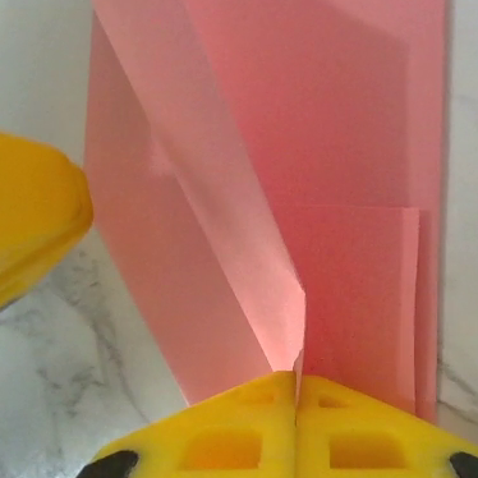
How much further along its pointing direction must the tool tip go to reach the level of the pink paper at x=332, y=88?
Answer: I'd say 0.024 m.
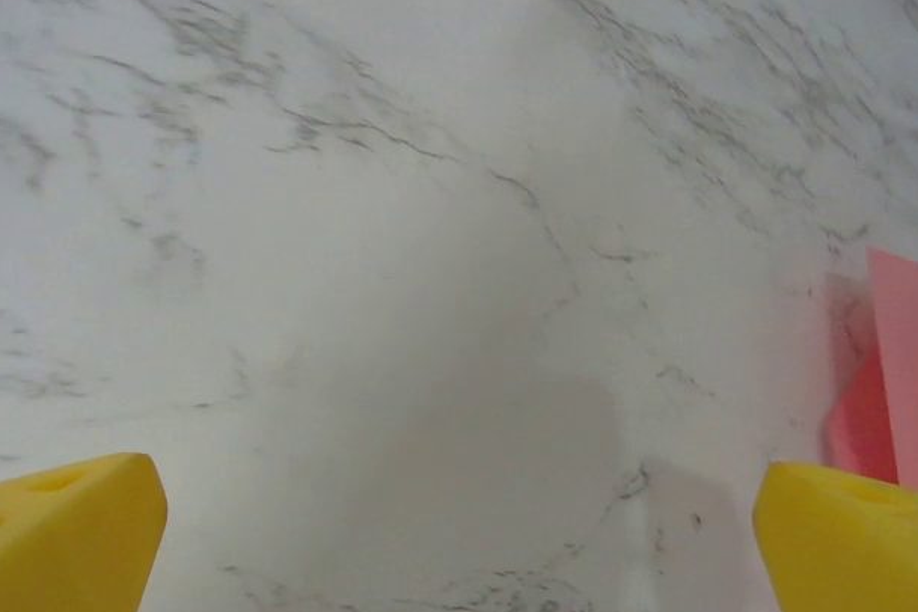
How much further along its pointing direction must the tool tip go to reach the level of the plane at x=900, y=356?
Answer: I'd say 0.094 m.
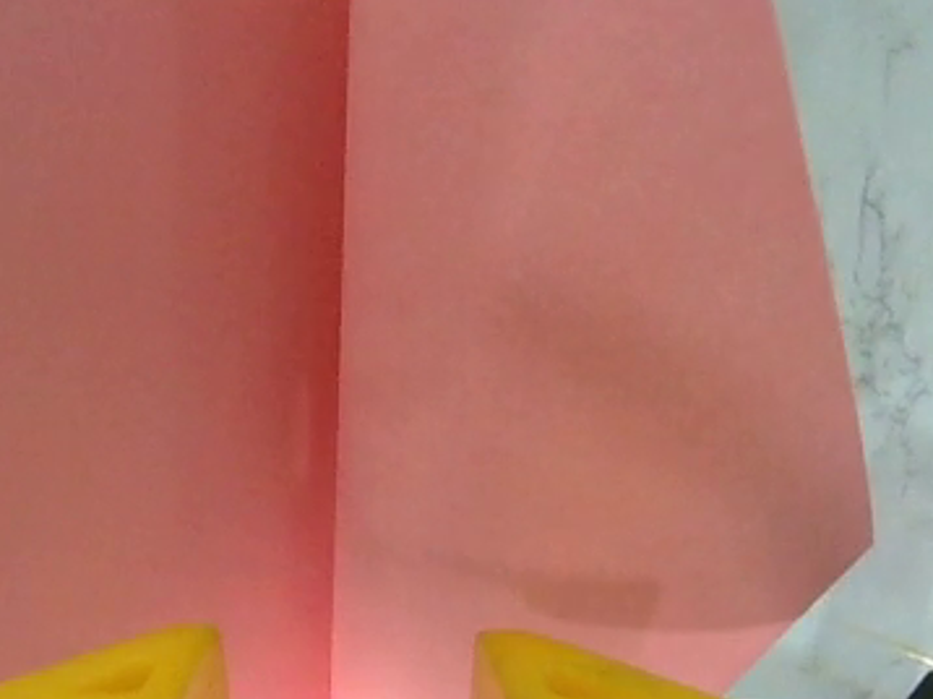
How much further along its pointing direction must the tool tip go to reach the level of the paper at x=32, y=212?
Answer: I'd say 0.027 m.
